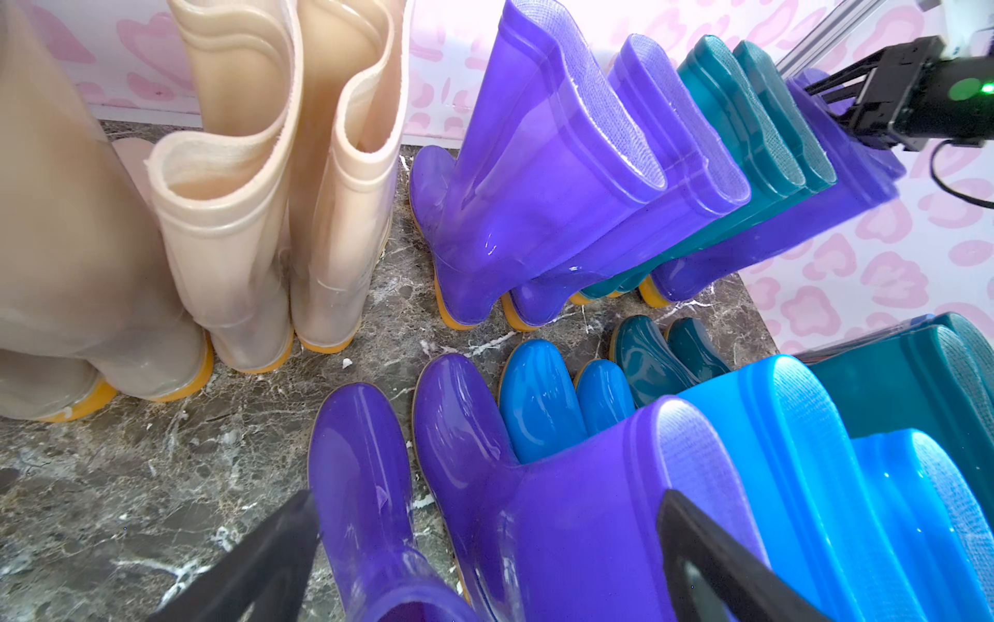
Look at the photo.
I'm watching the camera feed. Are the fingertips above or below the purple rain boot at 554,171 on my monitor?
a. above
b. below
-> b. below
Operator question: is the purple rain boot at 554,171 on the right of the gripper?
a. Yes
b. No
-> a. Yes
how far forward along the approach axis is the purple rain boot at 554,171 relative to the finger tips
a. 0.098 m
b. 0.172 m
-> b. 0.172 m
